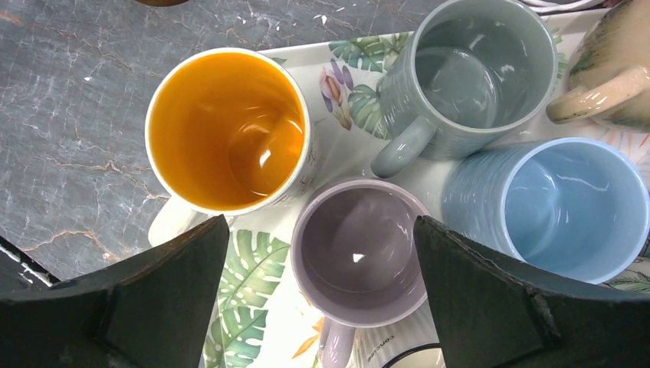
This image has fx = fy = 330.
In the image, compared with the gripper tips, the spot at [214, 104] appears higher.
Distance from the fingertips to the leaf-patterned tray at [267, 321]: 7.0 in.
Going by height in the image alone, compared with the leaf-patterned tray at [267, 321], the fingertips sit higher.
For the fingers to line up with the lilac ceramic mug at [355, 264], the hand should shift 1.1 in to the right.
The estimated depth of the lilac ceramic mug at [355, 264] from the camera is 11.1 in.
